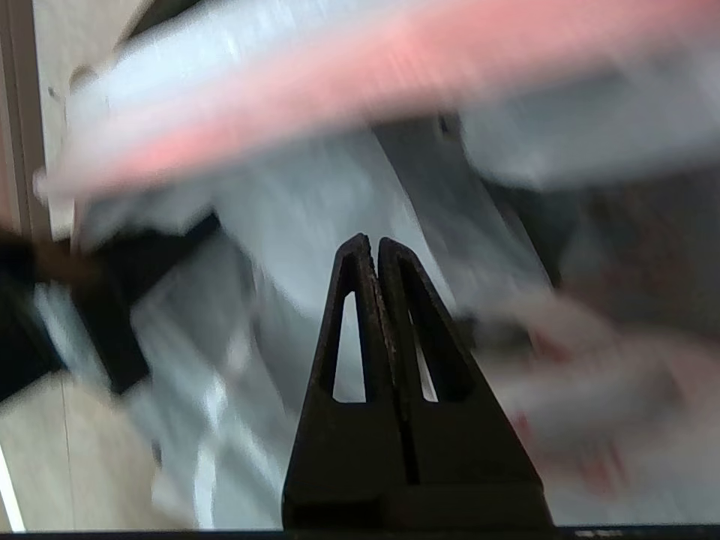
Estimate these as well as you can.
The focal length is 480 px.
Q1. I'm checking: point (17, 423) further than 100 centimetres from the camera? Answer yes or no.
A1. No

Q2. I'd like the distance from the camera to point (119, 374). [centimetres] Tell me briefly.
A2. The distance between the lens and point (119, 374) is 17.6 centimetres.

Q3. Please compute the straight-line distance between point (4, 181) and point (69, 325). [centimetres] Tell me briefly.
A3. As the crow flies, point (4, 181) to point (69, 325) is 48.5 centimetres.

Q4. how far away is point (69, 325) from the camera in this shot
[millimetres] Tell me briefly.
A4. The camera sees point (69, 325) at a depth of 166 millimetres.

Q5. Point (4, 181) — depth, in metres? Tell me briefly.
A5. From the viewpoint of this photo, point (4, 181) is 0.526 metres away.

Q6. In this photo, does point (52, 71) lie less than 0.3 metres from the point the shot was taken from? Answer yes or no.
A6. No

